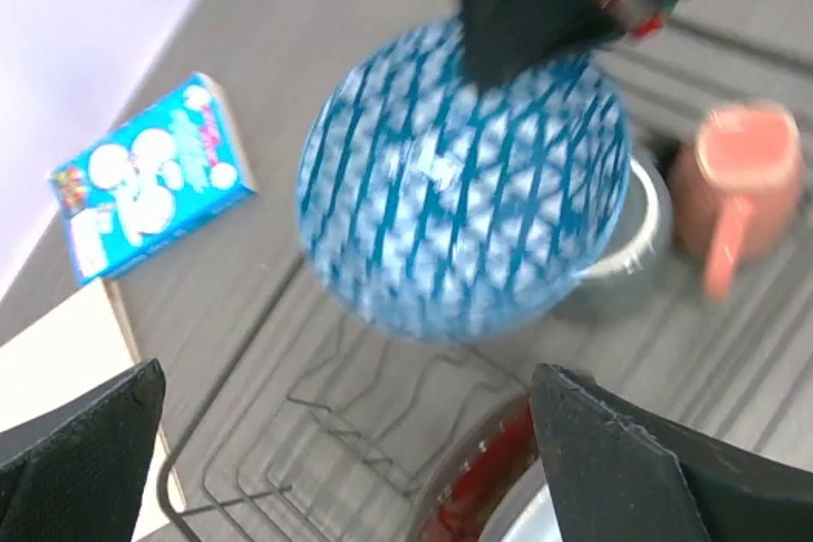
**Is the plate located at (x=484, y=464) to the gripper's left or to its right? Format: JSON**
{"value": "right"}

**How far ahead of the fingertips is the plate located at (x=484, y=464), measured along the gripper's pointing direction, in meters? Format: JSON**
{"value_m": 0.040}

